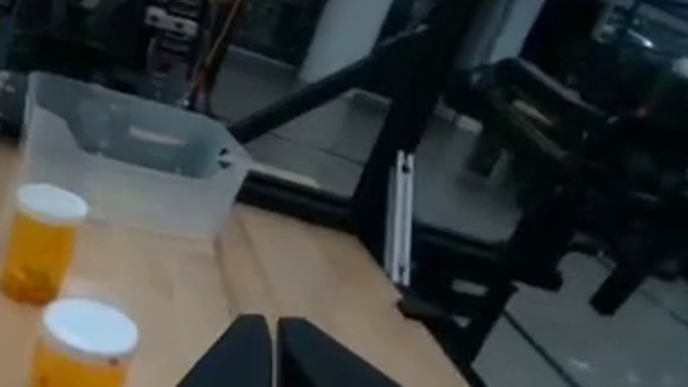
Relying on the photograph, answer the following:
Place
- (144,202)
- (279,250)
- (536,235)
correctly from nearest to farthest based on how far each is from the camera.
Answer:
(144,202) → (279,250) → (536,235)

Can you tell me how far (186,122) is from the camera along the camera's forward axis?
0.72m

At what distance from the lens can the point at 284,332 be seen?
99 millimetres

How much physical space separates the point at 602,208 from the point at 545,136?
124 mm

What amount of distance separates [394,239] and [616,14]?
5.01 m

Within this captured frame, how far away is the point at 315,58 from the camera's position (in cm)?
511.5

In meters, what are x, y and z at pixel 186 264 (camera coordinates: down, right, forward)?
(0.058, -0.129, 0.576)

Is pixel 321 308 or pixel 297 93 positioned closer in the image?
pixel 321 308

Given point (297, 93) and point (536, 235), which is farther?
point (536, 235)

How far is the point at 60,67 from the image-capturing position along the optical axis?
0.68 metres

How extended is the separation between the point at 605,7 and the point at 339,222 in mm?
4956

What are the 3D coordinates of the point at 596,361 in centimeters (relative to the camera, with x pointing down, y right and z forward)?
(76.3, 111.3, 343.9)

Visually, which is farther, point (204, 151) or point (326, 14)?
point (326, 14)

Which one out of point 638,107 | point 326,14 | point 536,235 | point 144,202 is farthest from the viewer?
point 326,14

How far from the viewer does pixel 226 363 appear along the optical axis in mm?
84

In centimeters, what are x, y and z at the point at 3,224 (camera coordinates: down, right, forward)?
(2.2, -25.5, 50.3)

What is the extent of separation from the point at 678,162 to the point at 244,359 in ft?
2.67

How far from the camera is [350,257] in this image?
0.76m

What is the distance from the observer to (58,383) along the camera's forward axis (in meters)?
0.30

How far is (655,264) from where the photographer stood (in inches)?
31.81

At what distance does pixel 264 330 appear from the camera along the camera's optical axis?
10.1cm

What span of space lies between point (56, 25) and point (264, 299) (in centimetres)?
26.6

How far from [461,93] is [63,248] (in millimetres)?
733
